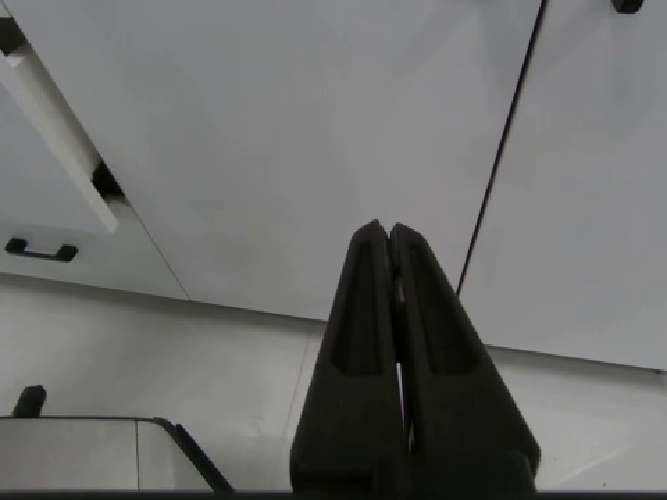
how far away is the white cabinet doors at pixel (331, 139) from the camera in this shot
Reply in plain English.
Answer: That's 402 mm.
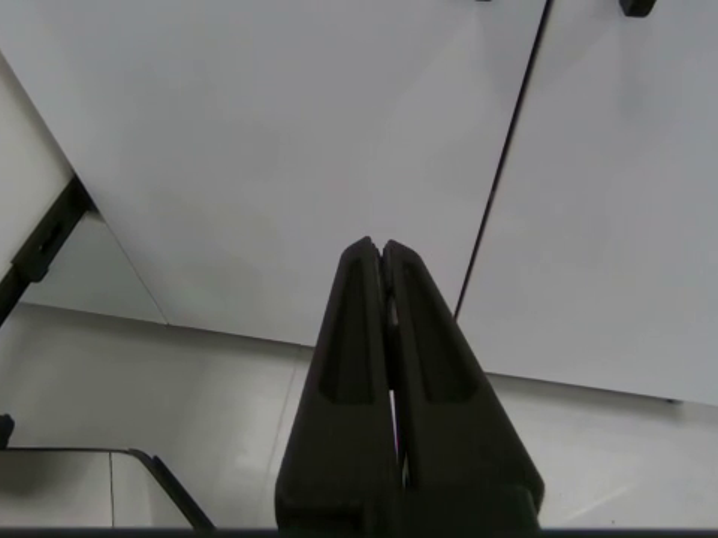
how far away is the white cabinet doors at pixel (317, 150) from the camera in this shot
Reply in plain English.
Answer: That's 402 mm.
